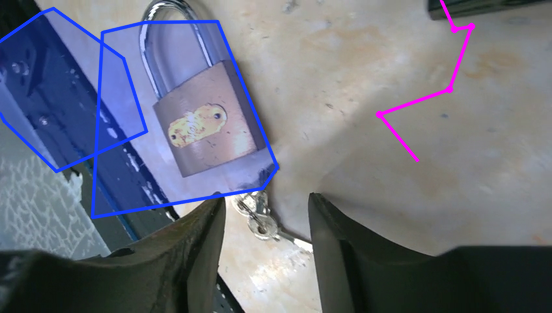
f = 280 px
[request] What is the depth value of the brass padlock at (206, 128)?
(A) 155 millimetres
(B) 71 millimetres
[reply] (A)
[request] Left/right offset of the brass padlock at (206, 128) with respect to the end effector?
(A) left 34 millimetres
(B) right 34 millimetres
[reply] (A)
